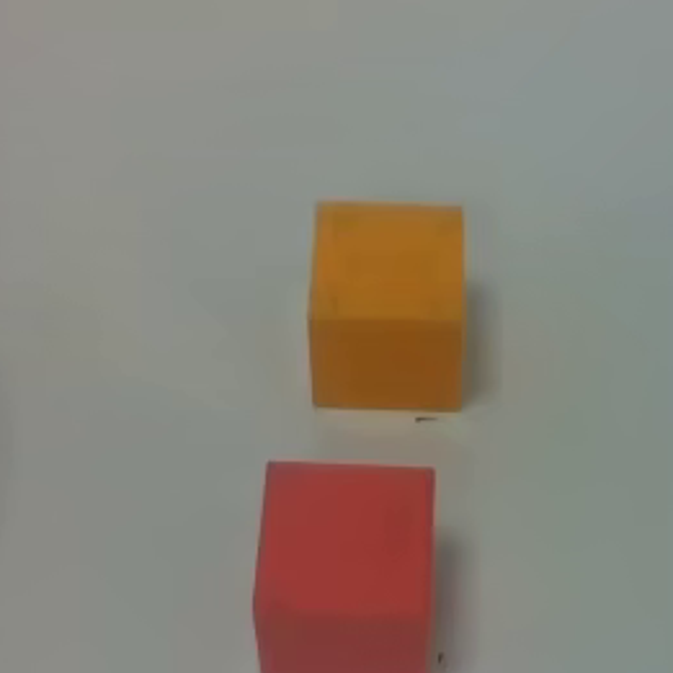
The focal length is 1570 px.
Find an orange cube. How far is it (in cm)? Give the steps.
Location: (385, 297)
Edge pixels: (386, 204), (386, 408)
Apparent size = 408 − 204 = 204 px
True size ≈ 5.6 cm
Depth = focal length × true size ÷ apparent size = 1570 × 5.6 ÷ 204 = 43.1 cm
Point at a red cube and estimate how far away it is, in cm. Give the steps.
Location: (344, 560)
Edge pixels: (257, 572), (432, 578)
Apparent size = √((432 − 257)² + (578 − 572)²) = 175 px
True size ≈ 4.0 cm
Depth = focal length × true size ÷ apparent size = 1570 × 4.0 ÷ 175 = 35.9 cm
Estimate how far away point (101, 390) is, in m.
0.441
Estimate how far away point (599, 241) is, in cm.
49.4
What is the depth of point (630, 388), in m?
0.458
